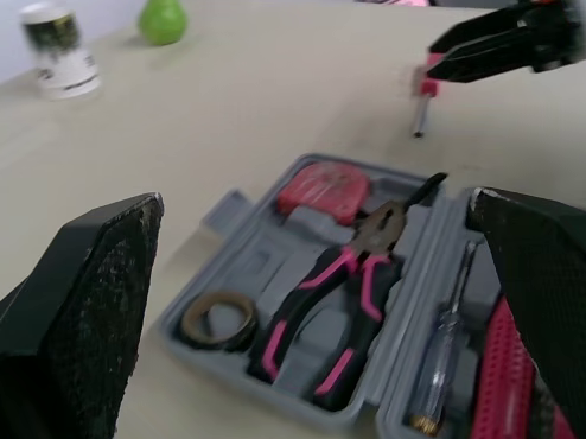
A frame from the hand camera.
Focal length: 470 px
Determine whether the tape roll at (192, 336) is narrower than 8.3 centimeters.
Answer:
yes
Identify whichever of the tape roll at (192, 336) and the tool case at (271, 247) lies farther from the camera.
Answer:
the tool case
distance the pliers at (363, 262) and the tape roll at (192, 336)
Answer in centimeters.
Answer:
roughly 11.1 centimeters
